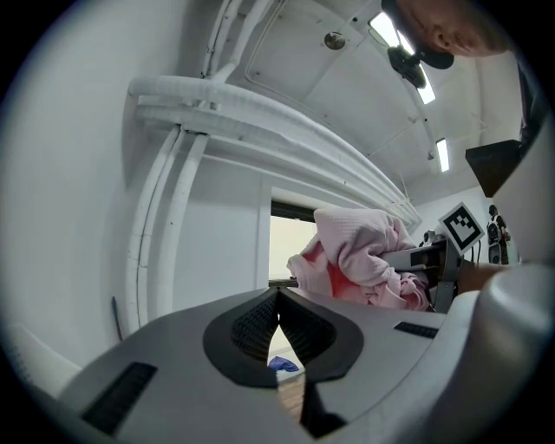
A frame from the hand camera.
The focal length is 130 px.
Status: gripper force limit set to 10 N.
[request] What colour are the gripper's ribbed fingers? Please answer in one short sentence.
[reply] The gripper's ribbed fingers are black.
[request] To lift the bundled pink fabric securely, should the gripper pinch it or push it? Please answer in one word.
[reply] Pinch
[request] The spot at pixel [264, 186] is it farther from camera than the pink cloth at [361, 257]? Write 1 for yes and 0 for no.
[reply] 1
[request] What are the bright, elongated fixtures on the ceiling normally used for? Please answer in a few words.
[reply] Illuminating the room
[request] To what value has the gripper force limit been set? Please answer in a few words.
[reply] 10 N
